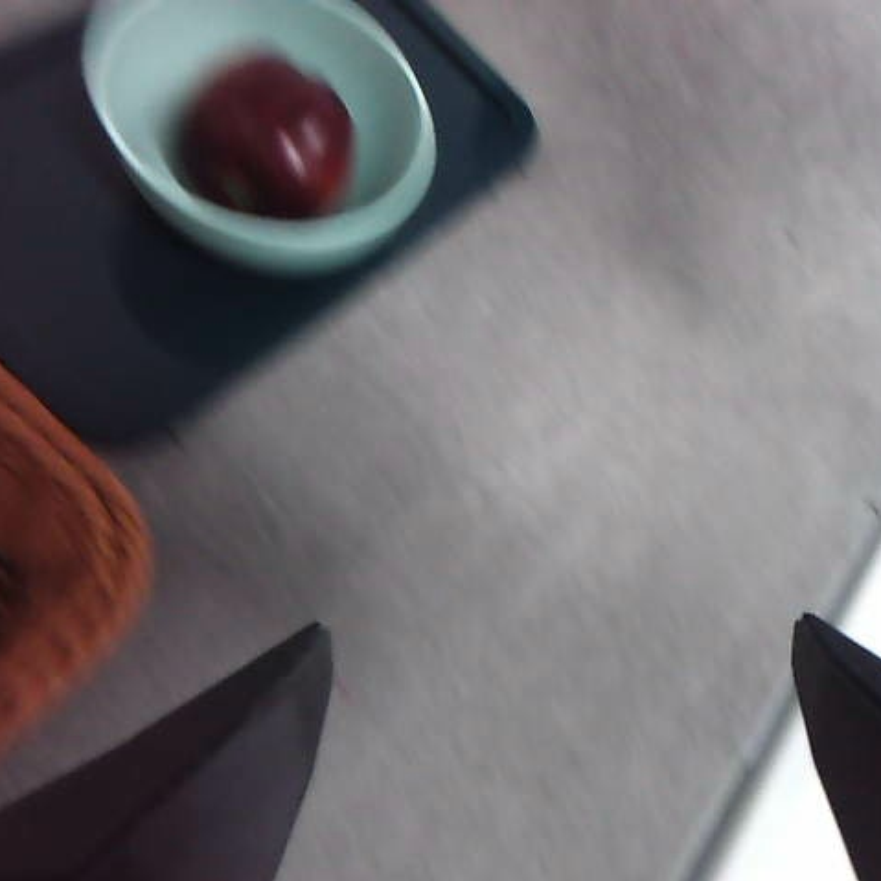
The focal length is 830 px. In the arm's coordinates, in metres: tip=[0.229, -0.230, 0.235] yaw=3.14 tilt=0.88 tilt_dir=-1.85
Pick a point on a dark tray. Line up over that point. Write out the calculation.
Dark tray: at (120, 322)
Spot straight below the gripper: (386, 783)
Offset right in the image ≈ -0.118 m
Offset up in the image ≈ 0.161 m
Image right, in the arm's axes = (cos(yaw), sin(yaw)) = (cos(3.14), sin(3.14)) = (-1.000, 0.002)
Image up, in the arm's axes = (-sin(yaw), cos(yaw)) = (-0.002, -1.000)
Move = offset right × image right + offset up × image up = -0.118 × (-1.000, 0.002) + 0.161 × (-0.002, -1.000) = (0.118, -0.161) m
Target = tip + move = (0.229, -0.230) + (0.118, -0.161) = (0.347, -0.391) m
Length of the move = √(0.118² + (-0.161)²) = 0.200 m
Lined up already (within 0.02 m)? 0.200 ≥ 0.02, so no
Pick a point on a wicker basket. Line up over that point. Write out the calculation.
Wicker basket: at (56, 534)
Spot straight below the gripper: (386, 783)
Offset right in the image ≈ -0.110 m
Offset up in the image ≈ 0.061 m
Image right, in the arm's axes = (cos(yaw), sin(yaw)) = (cos(3.14), sin(3.14)) = (-1.000, 0.002)
Image up, in the arm's axes = (-sin(yaw), cos(yaw)) = (-0.002, -1.000)
Move = offset right × image right + offset up × image up = -0.110 × (-1.000, 0.002) + 0.061 × (-0.002, -1.000) = (0.110, -0.061) m
Target = tip + move = (0.229, -0.230) + (0.110, -0.061) = (0.339, -0.291) m
Length of the move = √(0.110² + (-0.061)²) = 0.126 m
Lined up already (within 0.02 m)? 0.126 ≥ 0.02, so no
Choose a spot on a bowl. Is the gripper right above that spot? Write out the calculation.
Bowl: at (149, 50)
Spot straight below the gripper: (386, 783)
Offset right in the image ≈ -0.123 m
Offset up in the image ≈ 0.260 m
Image right, in the arm's axes = (cos(yaw), sin(yaw)) = (cos(3.14), sin(3.14)) = (-1.000, 0.002)
Image up, in the arm's axes = (-sin(yaw), cos(yaw)) = (-0.002, -1.000)
Move = offset right × image right + offset up × image up = -0.123 × (-1.000, 0.002) + 0.260 × (-0.002, -1.000) = (0.122, -0.260) m
Target = tip + move = (0.229, -0.230) + (0.122, -0.260) = (0.351, -0.490) m
Length of the move = √(0.122² + (-0.260)²) = 0.287 m
Lined up (within 0.02 m)? 0.287 ≥ 0.02, so no
